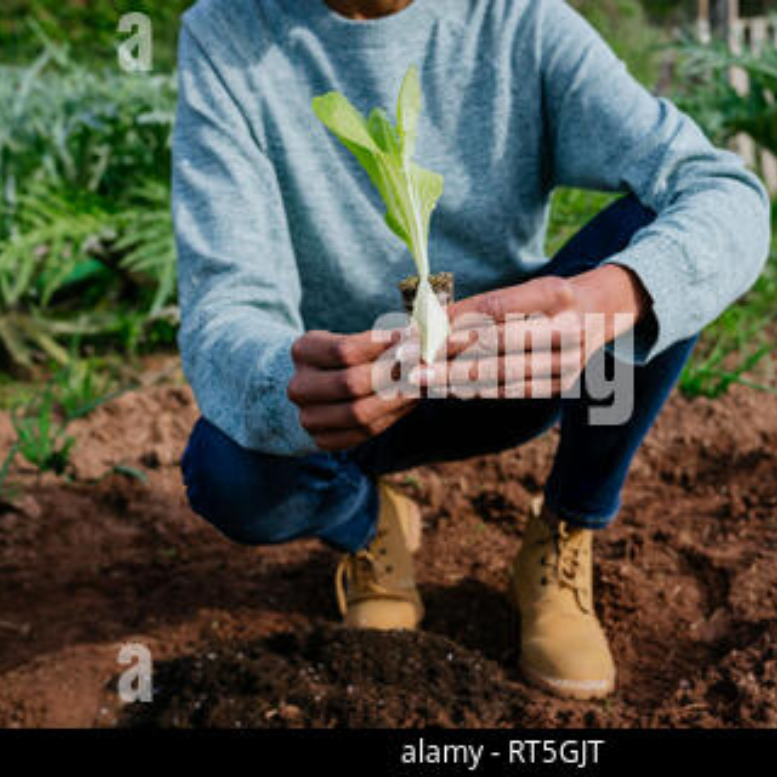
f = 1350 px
farther object (the tan work boot @ (559, 613) | the seedling @ (396, 190)): tan work boot
the tan work boot @ (559, 613) measured width (meters): 0.09
the boot toe cap @ (384, 615) tip-to-tip length (meters): 0.09
depth to the blue jeans @ (440, 435) (meters): 1.69
spatial distance the seedling @ (396, 190) to the boot toe cap @ (384, 615) (meters): 0.61
